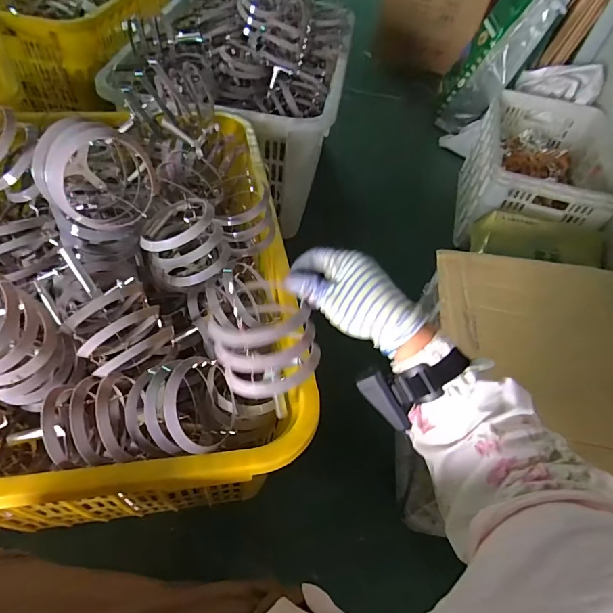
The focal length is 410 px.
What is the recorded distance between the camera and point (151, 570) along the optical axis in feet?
2.30

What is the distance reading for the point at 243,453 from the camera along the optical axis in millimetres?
455

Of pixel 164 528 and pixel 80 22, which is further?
pixel 80 22

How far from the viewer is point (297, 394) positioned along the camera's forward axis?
540mm

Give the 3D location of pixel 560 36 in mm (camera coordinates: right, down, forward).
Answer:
(916, -968, 1652)

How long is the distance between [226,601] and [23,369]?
0.34m

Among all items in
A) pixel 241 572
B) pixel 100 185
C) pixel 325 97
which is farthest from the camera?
pixel 325 97

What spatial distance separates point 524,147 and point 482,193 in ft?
0.99

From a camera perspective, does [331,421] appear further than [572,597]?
Yes

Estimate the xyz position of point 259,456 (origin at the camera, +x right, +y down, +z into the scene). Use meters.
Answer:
(-0.056, 0.178, 0.465)

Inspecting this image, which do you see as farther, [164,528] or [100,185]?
[164,528]

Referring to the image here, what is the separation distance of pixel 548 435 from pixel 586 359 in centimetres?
67.6

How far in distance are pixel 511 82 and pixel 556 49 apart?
0.23 m

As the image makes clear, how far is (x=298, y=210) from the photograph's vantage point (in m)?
1.25

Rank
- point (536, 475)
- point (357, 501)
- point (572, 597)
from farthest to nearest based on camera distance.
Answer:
1. point (357, 501)
2. point (536, 475)
3. point (572, 597)

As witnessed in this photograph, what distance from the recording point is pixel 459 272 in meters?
0.87

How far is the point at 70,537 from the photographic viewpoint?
708 millimetres

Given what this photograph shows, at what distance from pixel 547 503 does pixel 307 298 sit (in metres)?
0.27

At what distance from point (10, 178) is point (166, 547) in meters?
0.67

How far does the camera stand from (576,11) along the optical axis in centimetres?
157.7

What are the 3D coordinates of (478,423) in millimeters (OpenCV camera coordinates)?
(150, 105, 366)

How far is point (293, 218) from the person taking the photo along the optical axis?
1249 mm

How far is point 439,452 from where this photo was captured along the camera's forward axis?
1.266ft
